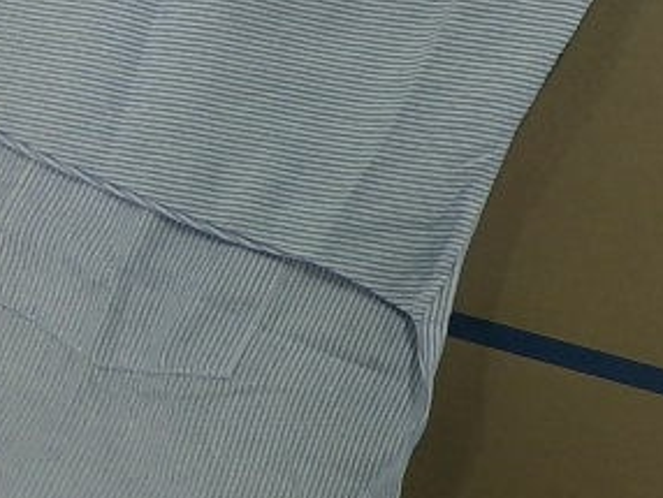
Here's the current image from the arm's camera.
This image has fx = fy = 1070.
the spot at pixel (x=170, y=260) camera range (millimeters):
444
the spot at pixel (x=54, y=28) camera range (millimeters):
459
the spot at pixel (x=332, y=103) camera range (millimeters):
439
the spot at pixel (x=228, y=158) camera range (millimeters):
441
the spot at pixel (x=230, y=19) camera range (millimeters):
446
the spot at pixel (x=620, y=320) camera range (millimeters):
416
